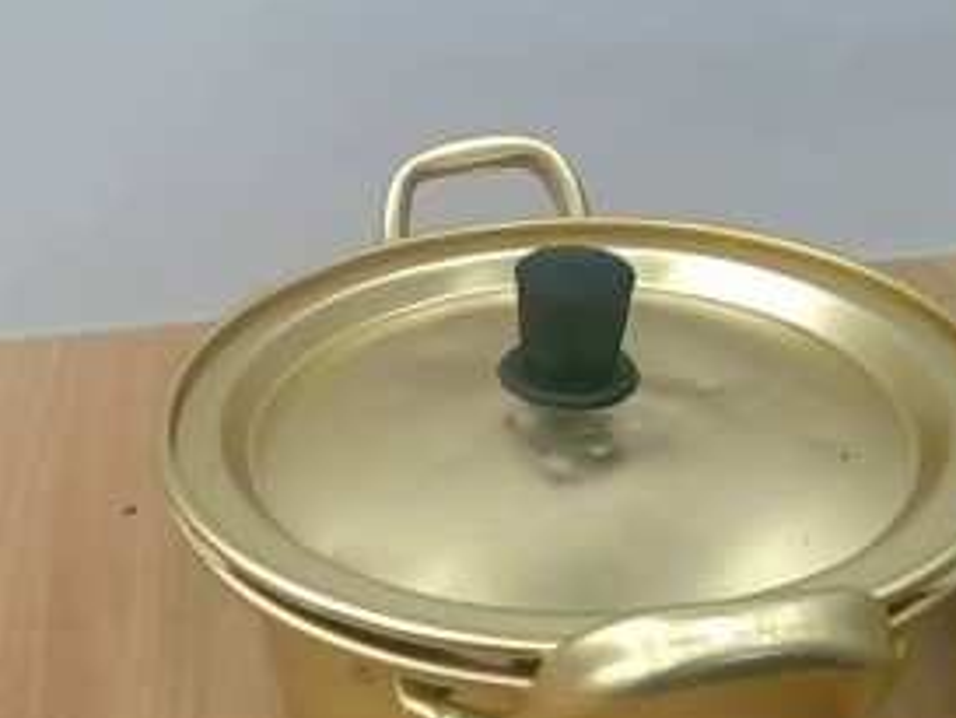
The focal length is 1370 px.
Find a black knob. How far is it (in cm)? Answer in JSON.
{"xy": [569, 362], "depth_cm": 26.5}
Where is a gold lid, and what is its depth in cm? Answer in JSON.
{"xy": [810, 432], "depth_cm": 26.0}
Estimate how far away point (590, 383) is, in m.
0.27
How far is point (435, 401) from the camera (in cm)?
28.0
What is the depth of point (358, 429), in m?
0.28
